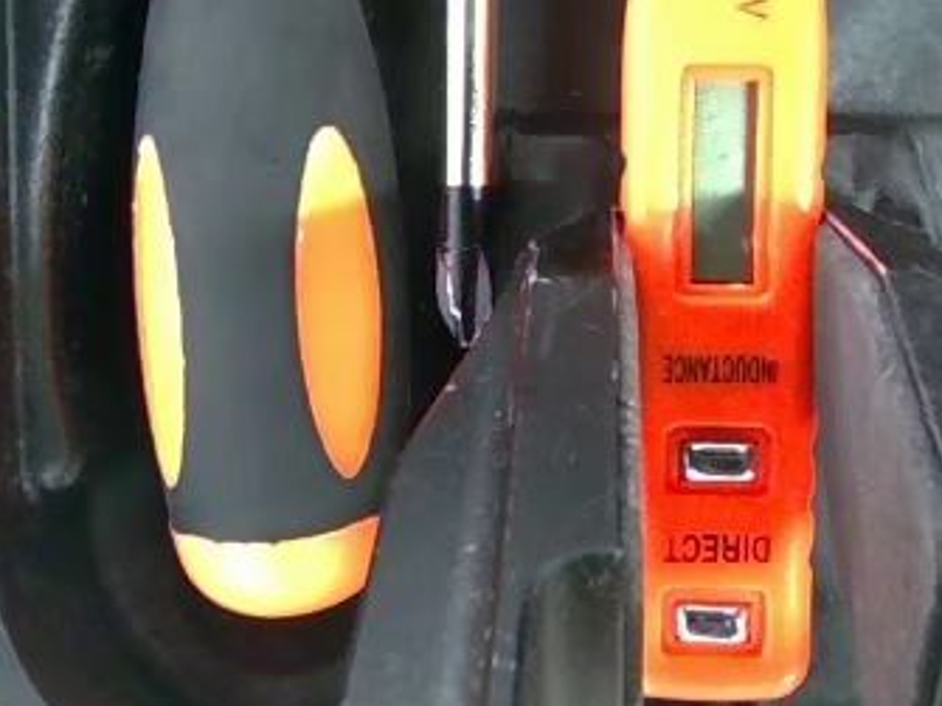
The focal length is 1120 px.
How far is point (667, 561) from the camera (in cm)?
9.5
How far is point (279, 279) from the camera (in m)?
0.096
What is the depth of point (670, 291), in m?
0.092
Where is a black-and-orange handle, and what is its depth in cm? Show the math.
Position in the image: (257, 319)
Opposite edges: (137, 154), (392, 142)
Size in the image = √((392 - 137)² + (154 - 142)²) = 255 px
Real size ≈ 2.2 cm
Depth = focal length · real size / size in the image = 1120 · 2.2 / 255 = 9.7 cm
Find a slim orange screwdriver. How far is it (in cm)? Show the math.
Position in the image: (715, 68)
Opposite edges: (620, 104), (828, 104)
Size in the image = 828 - 620 = 208 px
Real size ≈ 1.7 cm
Depth = focal length · real size / size in the image = 1120 · 1.7 / 208 = 9.2 cm
